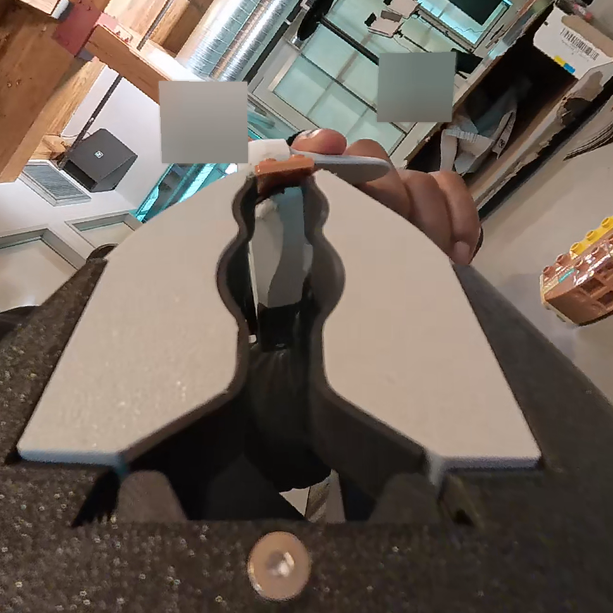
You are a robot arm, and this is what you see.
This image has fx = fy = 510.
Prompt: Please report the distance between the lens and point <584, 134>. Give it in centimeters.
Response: About 35.9 centimeters.

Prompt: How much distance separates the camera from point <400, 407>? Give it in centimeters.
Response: About 7.4 centimeters.

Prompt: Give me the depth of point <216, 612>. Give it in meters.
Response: About 0.052 meters.

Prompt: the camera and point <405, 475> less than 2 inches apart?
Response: No.

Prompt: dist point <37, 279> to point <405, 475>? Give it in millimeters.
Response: About 3484 millimeters.

